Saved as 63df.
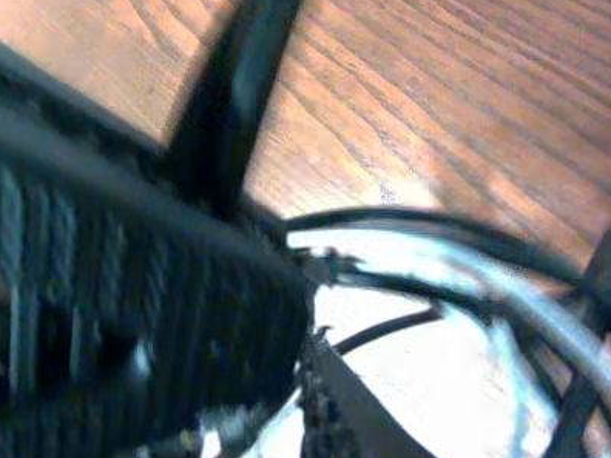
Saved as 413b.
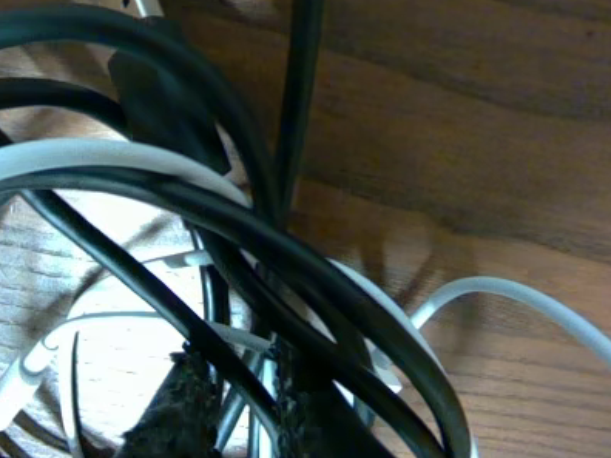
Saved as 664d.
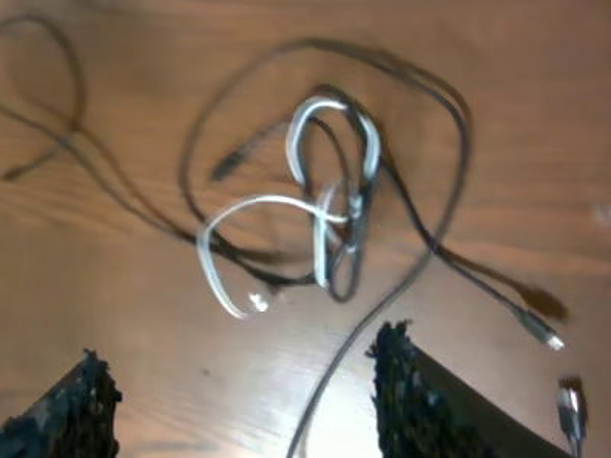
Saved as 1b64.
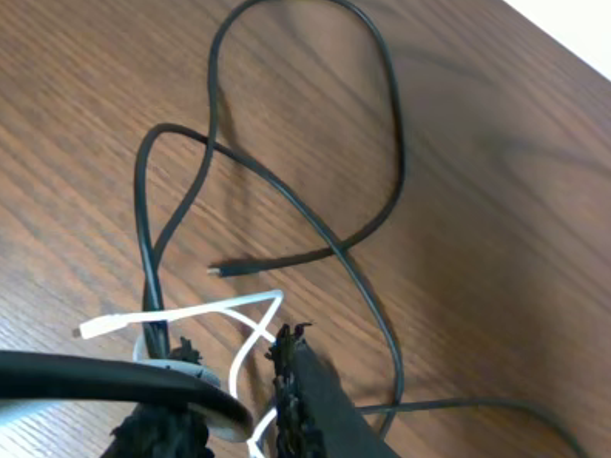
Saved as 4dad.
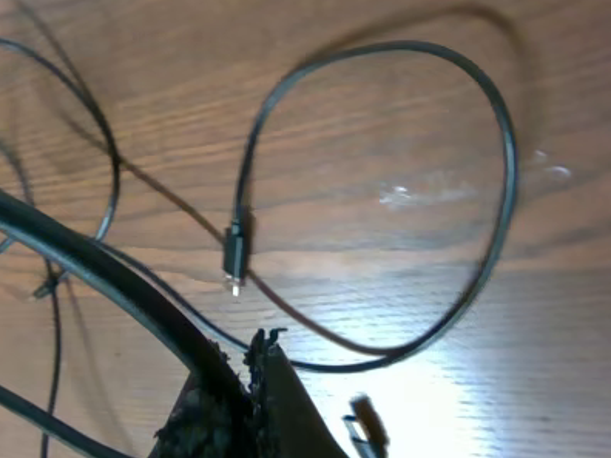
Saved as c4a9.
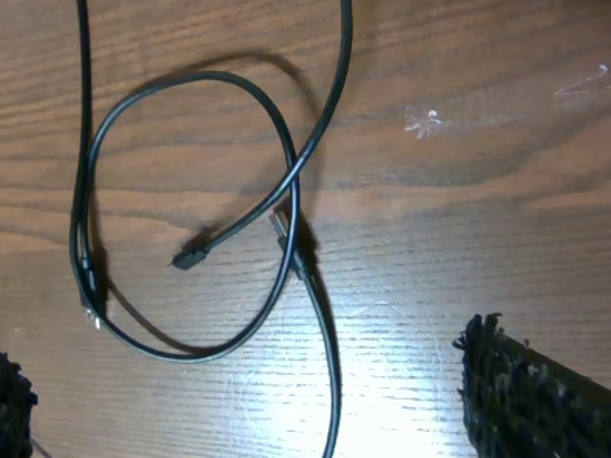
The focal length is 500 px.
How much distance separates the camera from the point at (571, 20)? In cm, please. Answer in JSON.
{"answer_cm": 20.8}
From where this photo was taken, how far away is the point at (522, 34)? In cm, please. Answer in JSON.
{"answer_cm": 21.3}
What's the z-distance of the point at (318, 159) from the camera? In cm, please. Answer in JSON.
{"answer_cm": 24.2}
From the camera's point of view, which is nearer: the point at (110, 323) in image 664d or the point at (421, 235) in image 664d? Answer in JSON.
{"answer": "point at (421, 235) in image 664d"}
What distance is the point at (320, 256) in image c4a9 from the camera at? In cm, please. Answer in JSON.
{"answer_cm": 25.1}
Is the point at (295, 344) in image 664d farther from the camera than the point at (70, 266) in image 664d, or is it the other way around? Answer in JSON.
{"answer": "point at (70, 266) in image 664d"}
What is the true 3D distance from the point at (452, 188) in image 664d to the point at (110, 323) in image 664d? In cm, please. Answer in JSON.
{"answer_cm": 33.7}
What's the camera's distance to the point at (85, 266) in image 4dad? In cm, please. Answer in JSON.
{"answer_cm": 7.6}
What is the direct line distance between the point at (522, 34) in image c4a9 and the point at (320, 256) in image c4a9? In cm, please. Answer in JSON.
{"answer_cm": 12.7}
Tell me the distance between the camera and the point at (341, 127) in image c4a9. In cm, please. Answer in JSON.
{"answer_cm": 23.6}
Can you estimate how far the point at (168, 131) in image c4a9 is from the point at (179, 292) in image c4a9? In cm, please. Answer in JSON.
{"answer_cm": 8.9}
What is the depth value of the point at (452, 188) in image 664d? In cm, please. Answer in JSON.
{"answer_cm": 38.3}
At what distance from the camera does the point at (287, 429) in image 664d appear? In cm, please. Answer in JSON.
{"answer_cm": 42.5}
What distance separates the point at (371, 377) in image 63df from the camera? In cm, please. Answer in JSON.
{"answer_cm": 24.3}
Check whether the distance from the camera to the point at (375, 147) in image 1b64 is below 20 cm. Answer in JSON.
{"answer": false}
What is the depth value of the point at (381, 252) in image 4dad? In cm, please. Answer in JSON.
{"answer_cm": 27.3}
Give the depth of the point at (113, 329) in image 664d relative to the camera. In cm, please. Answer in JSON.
{"answer_cm": 47.6}
